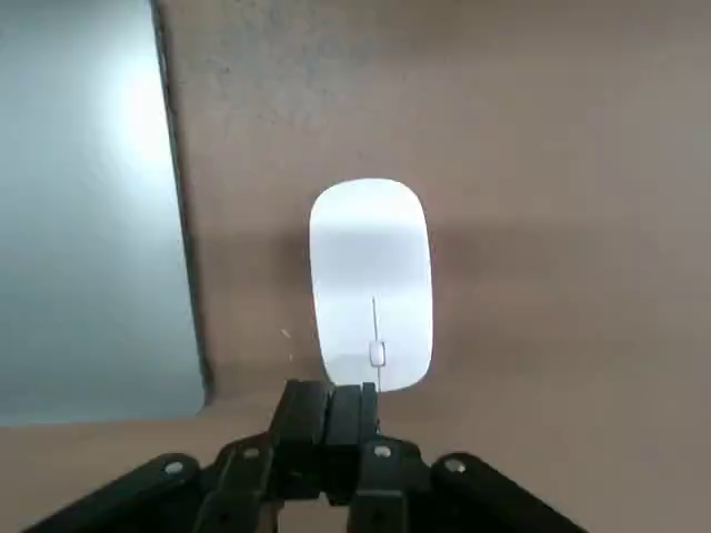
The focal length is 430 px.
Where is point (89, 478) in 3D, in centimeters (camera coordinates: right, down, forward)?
(-15.4, 11.8, 24.3)

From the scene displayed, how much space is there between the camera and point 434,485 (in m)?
0.10

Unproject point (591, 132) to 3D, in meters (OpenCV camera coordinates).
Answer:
(0.118, -0.070, 0.216)

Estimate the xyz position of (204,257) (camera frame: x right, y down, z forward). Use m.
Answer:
(-0.079, -0.007, 0.222)

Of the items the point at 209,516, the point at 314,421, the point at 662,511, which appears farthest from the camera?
the point at 662,511

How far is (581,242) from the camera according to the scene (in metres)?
0.23

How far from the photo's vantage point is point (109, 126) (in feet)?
0.66

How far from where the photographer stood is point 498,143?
0.22 meters

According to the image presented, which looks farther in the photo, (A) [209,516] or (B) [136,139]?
(B) [136,139]

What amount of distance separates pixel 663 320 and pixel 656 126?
4.14 inches

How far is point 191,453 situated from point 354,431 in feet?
0.55

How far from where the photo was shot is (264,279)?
225 millimetres

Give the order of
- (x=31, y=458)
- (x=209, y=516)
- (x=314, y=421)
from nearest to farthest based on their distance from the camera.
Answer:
(x=209, y=516), (x=314, y=421), (x=31, y=458)

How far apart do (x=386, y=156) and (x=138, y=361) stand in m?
0.17

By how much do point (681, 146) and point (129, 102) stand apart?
0.28 meters

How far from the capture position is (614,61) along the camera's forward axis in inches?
8.29

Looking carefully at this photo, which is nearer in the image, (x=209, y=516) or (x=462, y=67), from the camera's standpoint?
(x=209, y=516)

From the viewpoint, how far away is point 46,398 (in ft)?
0.74

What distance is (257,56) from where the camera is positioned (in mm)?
204

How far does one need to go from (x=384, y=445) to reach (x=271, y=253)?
0.14 metres

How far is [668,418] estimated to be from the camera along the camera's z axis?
24.9 cm

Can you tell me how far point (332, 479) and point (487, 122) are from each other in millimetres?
178

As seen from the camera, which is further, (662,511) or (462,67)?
(662,511)
